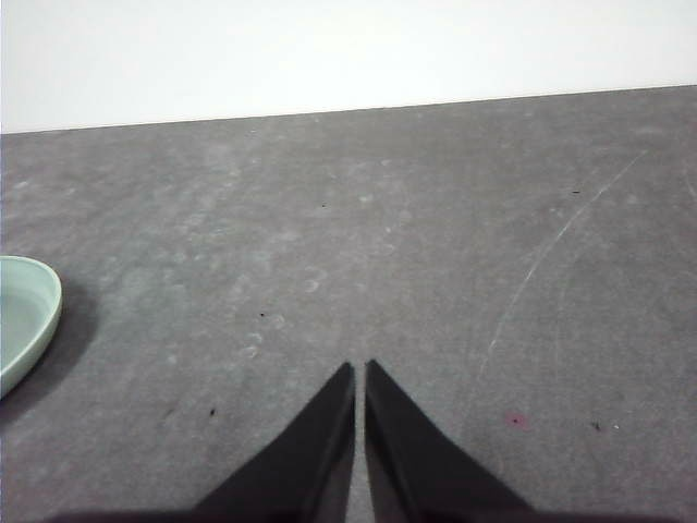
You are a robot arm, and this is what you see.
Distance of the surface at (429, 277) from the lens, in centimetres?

35.3

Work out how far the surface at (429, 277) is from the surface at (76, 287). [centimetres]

27.1

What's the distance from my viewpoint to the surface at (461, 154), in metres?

0.535

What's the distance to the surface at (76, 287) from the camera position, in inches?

15.0

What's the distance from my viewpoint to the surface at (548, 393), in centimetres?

25.9

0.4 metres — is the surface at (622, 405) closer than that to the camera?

Yes

